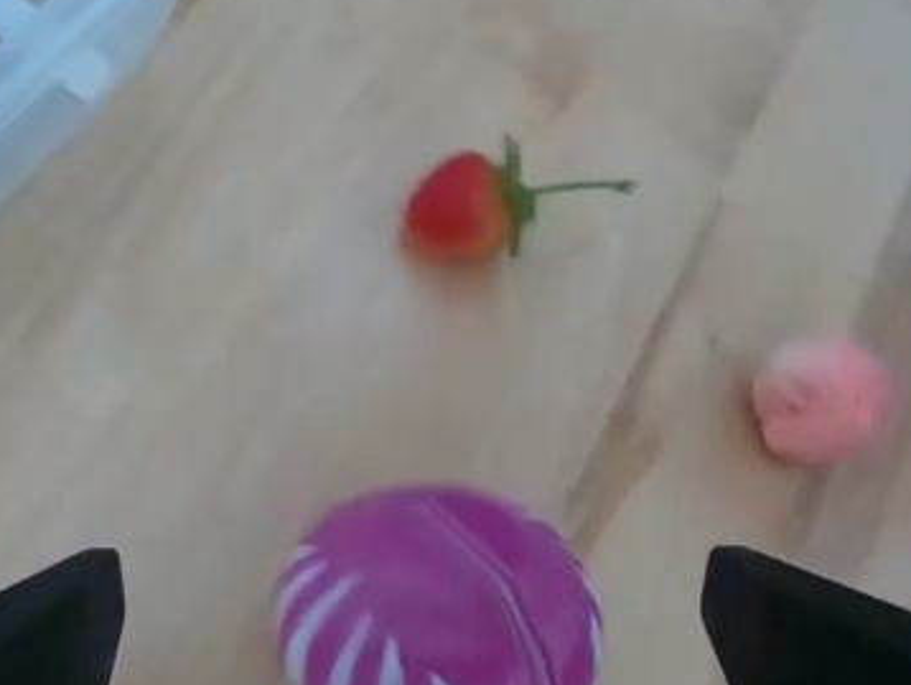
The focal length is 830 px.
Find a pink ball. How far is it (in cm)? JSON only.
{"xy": [818, 398], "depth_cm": 18.1}
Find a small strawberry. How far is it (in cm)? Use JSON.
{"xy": [464, 204], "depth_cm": 18.5}
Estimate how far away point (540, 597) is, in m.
0.13
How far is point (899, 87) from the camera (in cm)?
24.5
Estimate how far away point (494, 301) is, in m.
0.20
